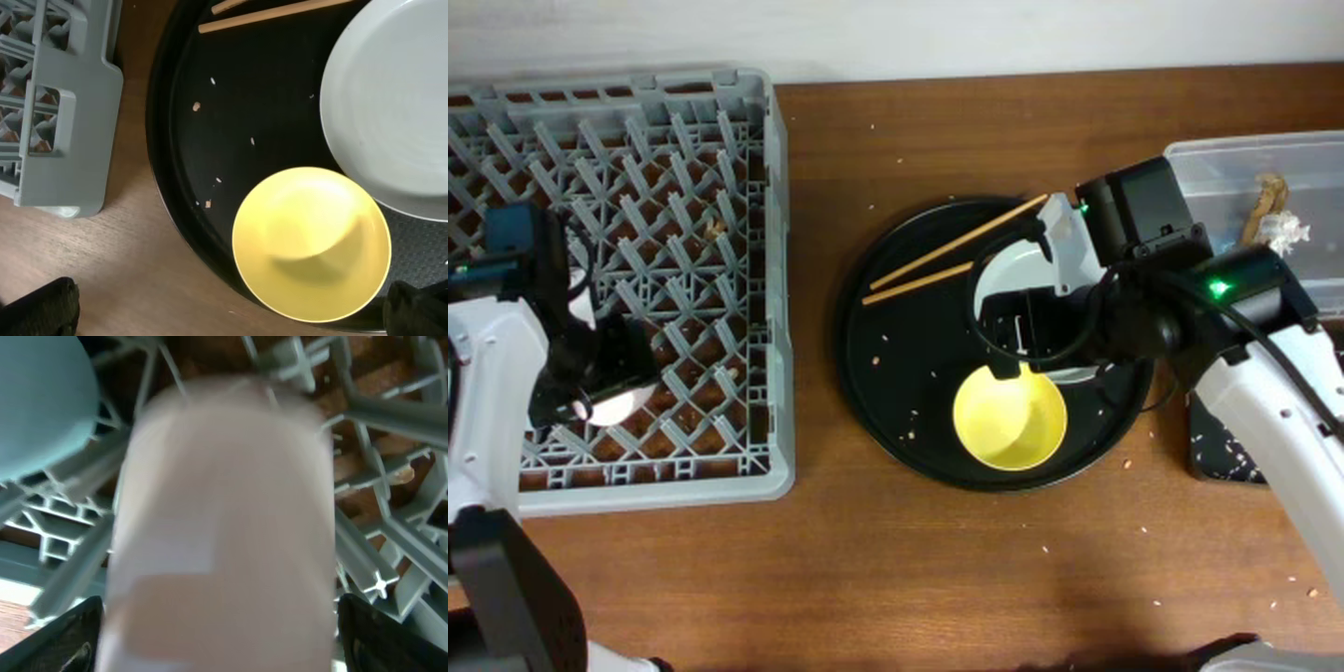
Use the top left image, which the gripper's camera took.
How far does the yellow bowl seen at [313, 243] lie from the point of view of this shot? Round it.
Maybe 11in.
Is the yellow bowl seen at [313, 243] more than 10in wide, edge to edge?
Nope.
